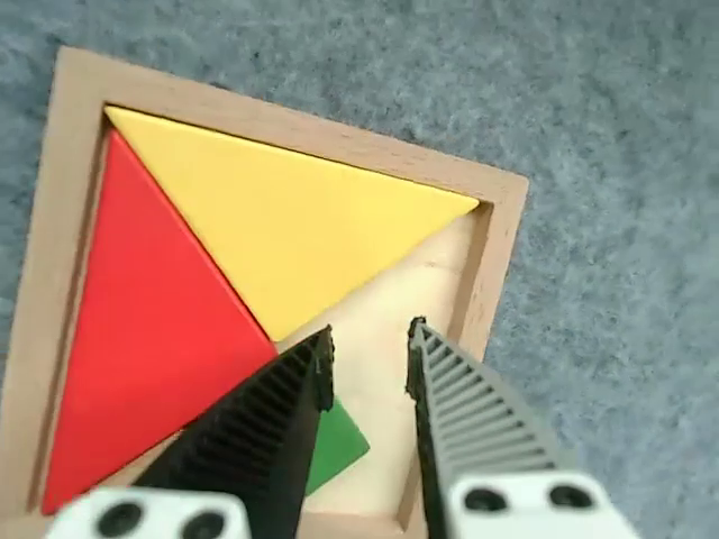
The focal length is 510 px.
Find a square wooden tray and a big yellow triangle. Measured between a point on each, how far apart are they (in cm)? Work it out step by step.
Square wooden tray: pixel (500, 243), depth ≈ 14.8 cm
Big yellow triangle: pixel (293, 224), depth ≈ 13.0 cm
Difference across the image ≈ 5.8 cm
Depth difference = 14.8 − 13.0 = 1.8 cm
Total distance = √(difference across the image² + depth difference²) = √(5.8² + 1.8²) = 6.1 cm
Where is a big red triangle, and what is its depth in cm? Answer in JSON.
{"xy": [135, 326], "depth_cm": 12.2}
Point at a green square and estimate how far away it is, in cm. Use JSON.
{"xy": [337, 445], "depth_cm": 14.1}
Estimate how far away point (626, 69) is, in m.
0.162
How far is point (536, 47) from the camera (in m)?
0.152
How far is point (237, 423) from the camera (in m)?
0.093
